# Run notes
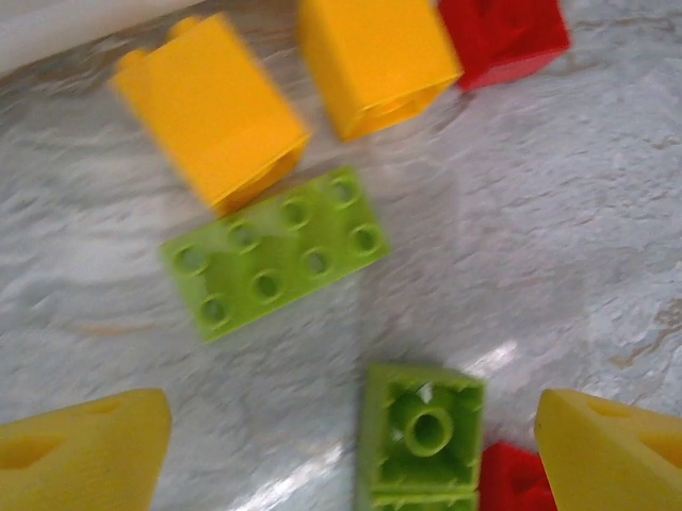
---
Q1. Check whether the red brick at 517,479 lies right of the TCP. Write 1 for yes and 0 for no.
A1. 1

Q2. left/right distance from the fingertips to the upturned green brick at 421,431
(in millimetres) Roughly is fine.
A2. Right: 21 mm

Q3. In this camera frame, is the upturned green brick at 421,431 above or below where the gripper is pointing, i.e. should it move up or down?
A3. Down

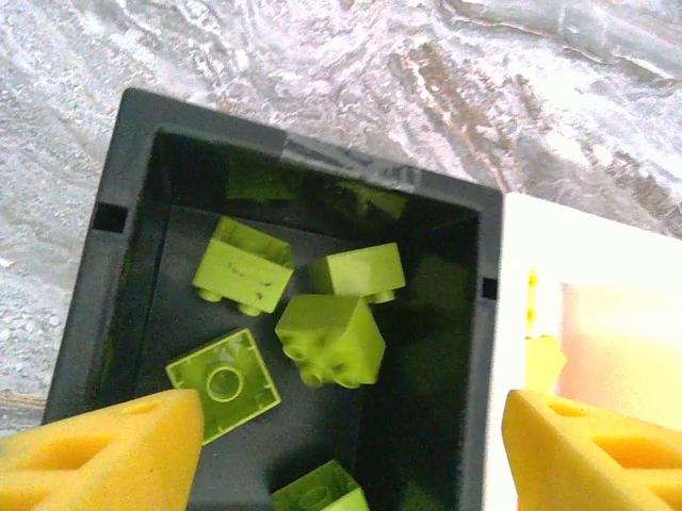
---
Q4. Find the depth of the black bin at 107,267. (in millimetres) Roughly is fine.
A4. 99 mm

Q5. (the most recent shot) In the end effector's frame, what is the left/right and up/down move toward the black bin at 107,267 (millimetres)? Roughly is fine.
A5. Left: 58 mm, up: 27 mm

